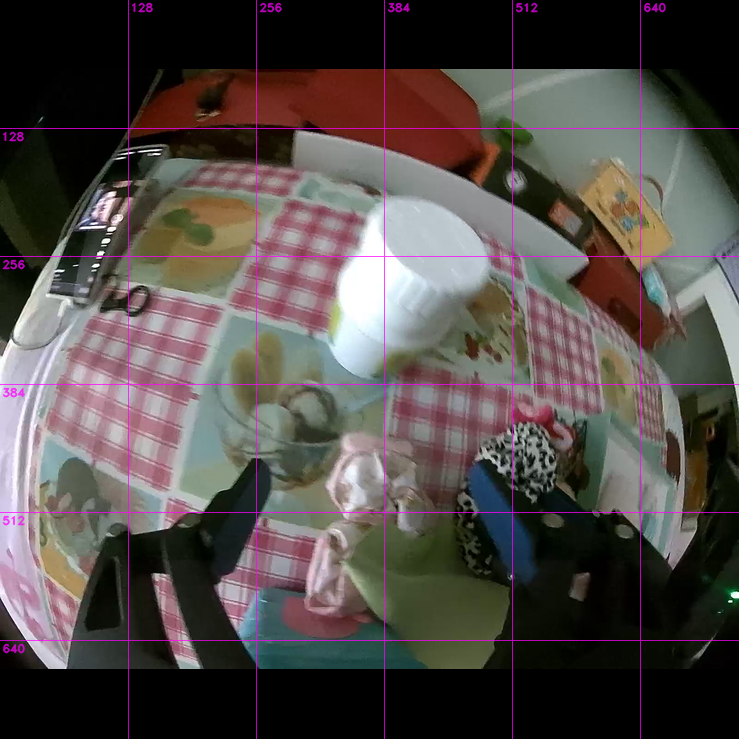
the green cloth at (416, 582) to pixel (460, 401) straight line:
123 millimetres
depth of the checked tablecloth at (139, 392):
134 millimetres
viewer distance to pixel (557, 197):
226 millimetres
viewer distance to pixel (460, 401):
190 millimetres
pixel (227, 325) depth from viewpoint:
162 millimetres
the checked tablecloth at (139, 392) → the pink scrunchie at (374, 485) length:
152 millimetres
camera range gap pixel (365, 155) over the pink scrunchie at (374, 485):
93 millimetres
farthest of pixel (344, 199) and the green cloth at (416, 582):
pixel (344, 199)
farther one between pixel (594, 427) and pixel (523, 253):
pixel (523, 253)
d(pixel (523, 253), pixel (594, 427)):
229 millimetres
